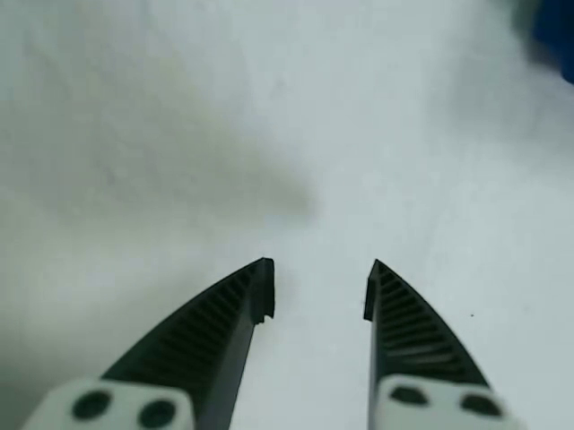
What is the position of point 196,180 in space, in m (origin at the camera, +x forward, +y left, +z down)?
(0.147, 0.036, -0.013)

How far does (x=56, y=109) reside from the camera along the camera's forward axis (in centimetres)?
13.9

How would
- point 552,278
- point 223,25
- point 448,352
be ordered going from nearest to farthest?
1. point 448,352
2. point 223,25
3. point 552,278

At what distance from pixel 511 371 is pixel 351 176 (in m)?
0.108

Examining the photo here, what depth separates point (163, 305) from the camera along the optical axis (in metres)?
0.154

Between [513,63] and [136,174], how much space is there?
0.143 m

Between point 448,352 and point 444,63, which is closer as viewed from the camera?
point 448,352

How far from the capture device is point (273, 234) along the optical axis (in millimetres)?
153

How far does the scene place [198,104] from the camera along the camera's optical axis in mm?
143

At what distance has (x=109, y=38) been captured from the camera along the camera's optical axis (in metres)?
0.137

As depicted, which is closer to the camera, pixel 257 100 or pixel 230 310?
pixel 230 310

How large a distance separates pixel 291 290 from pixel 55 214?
3.54 inches

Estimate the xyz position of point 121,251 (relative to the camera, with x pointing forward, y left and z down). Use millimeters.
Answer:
(149, 64, 13)

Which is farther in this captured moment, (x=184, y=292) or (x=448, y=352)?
(x=184, y=292)

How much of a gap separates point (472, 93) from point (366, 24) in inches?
1.83

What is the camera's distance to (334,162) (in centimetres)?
15.0

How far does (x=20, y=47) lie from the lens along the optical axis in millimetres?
135

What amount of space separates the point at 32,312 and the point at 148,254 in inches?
1.88

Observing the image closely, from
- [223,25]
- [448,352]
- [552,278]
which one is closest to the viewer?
[448,352]

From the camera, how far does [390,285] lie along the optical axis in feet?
0.383

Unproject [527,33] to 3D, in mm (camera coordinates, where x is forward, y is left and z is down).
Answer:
(148, -85, -66)

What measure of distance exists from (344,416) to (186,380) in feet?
0.355

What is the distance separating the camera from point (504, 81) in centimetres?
15.0
